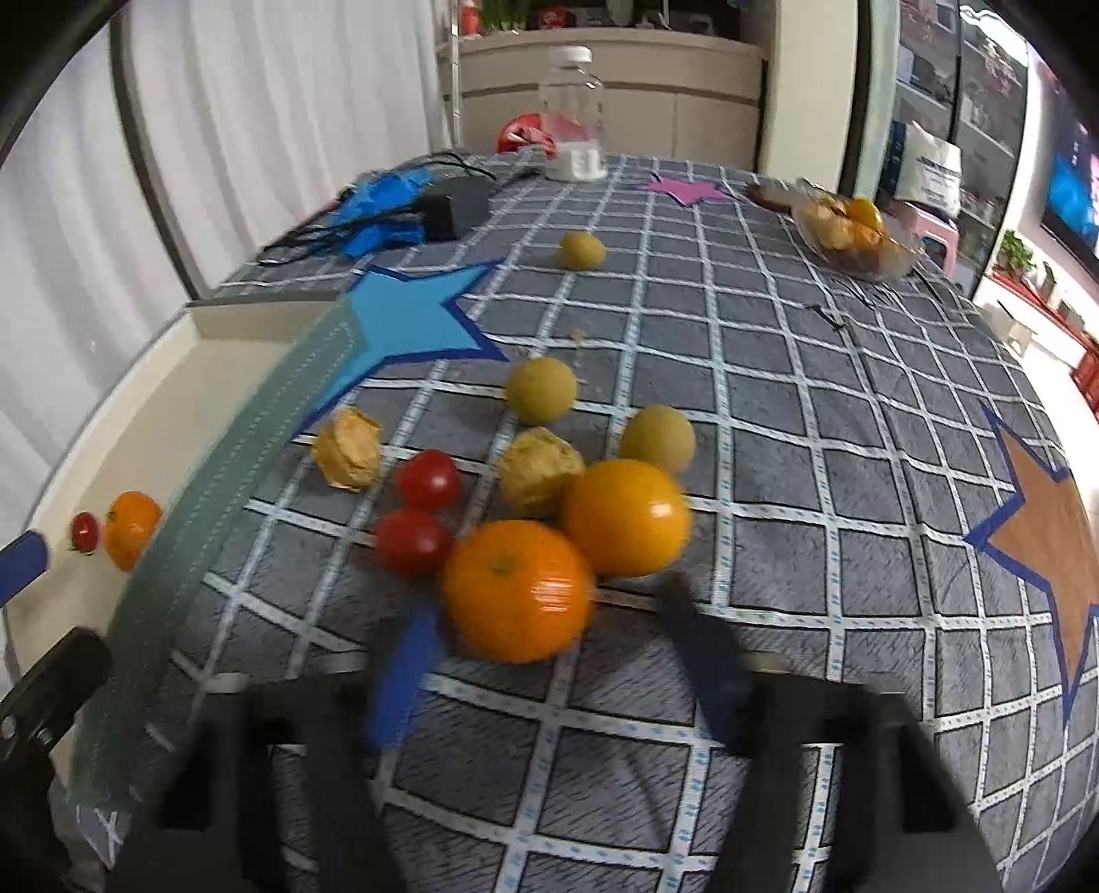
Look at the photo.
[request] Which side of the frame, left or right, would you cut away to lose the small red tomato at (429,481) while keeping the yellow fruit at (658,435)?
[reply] Left.
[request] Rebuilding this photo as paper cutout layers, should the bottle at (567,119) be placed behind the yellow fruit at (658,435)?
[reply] Yes.
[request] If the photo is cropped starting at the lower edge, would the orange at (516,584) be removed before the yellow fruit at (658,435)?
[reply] Yes.
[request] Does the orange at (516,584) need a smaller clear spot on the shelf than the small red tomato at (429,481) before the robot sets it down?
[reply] No.
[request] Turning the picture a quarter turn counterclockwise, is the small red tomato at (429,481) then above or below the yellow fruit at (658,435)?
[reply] Below.
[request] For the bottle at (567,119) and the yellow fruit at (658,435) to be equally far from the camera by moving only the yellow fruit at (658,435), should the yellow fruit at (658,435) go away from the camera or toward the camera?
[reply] Away from the camera.
